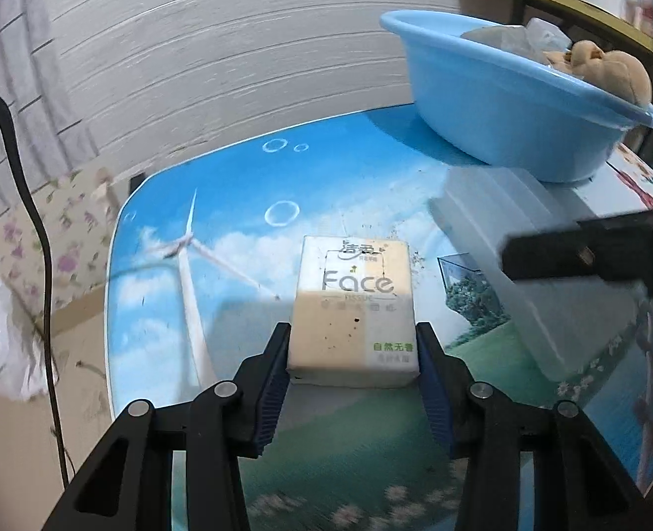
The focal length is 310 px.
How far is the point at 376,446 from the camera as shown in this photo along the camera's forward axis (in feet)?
0.339

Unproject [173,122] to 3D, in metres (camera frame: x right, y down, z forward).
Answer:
(-0.313, -0.279, 0.509)

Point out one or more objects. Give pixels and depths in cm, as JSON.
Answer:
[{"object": "table", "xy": [231, 198], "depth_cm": 19.5}, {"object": "tissue pack", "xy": [353, 305], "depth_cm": 11.2}]

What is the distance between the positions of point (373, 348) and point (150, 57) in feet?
1.949

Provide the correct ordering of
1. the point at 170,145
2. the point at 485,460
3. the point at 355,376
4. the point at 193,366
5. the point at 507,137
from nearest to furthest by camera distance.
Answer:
the point at 485,460 → the point at 355,376 → the point at 193,366 → the point at 507,137 → the point at 170,145

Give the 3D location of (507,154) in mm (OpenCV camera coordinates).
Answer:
(115, -71, 162)

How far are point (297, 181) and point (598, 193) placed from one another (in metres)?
0.257

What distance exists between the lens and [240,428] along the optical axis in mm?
68

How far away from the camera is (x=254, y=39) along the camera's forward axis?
1.479ft

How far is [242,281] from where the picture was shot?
15.4 centimetres

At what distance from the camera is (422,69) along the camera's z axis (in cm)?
16.0

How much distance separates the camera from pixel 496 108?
5.44 inches

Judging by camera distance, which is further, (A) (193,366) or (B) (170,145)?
(B) (170,145)

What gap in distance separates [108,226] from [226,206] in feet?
2.030

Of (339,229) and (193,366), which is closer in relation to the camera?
(193,366)

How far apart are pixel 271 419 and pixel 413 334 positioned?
0.057 metres

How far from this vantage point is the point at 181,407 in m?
0.073

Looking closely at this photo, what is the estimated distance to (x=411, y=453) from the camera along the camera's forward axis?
0.100 m
